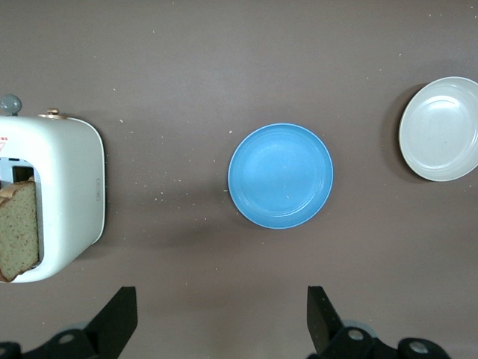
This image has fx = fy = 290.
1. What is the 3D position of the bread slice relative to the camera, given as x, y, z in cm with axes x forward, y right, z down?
34.5, -26.8, 5.9
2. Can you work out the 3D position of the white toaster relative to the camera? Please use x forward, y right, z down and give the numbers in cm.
36.7, -24.0, -4.5
